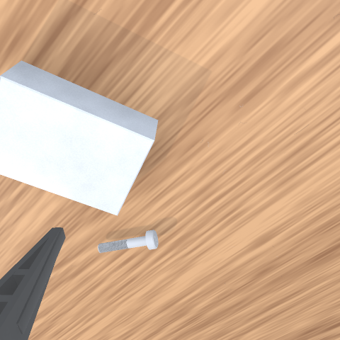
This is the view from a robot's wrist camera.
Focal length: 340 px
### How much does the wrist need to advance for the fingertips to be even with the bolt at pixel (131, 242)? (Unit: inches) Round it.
Around 5 in forward.

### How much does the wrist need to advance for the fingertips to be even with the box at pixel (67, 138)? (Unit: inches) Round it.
Around 4 in forward.

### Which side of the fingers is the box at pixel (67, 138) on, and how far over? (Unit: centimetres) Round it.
8 cm left, more or less.

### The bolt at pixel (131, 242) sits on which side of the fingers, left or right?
That's left.

